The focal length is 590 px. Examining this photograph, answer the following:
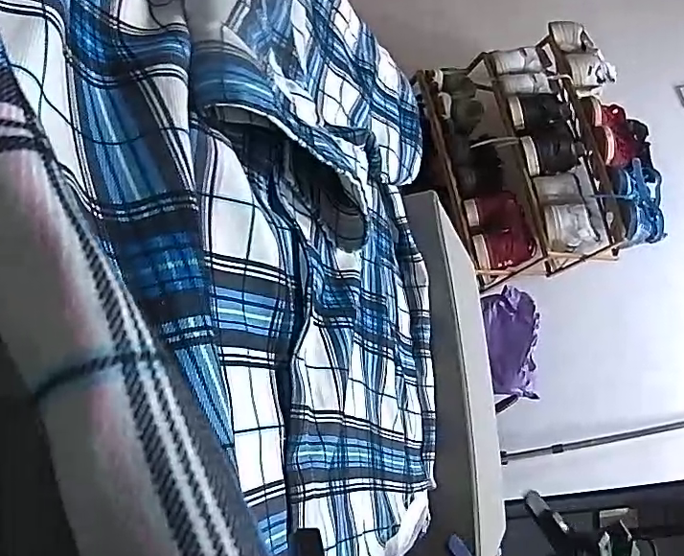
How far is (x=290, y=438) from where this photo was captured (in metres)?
0.277

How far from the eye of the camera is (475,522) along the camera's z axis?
20.14 inches

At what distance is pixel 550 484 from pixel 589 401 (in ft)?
0.857

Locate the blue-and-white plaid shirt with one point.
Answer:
(183, 204)

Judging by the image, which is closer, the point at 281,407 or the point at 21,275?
the point at 21,275

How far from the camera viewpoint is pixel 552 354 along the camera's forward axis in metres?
1.606

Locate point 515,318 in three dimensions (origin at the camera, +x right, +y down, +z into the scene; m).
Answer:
(0.410, 0.084, 1.353)

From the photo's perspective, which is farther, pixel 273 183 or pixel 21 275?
pixel 273 183

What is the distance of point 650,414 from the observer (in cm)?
148.7

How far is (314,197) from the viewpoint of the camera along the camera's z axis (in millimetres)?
357

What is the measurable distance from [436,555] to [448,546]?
1.5 centimetres

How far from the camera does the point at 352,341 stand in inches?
14.71

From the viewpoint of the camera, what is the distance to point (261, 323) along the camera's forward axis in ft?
0.892

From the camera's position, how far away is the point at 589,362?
157.3 cm

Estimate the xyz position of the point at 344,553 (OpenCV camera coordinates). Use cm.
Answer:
(0.4, 15.2, 30.4)

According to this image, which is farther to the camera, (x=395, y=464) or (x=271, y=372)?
(x=395, y=464)

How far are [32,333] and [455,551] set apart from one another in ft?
1.711

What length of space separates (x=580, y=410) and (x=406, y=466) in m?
1.290
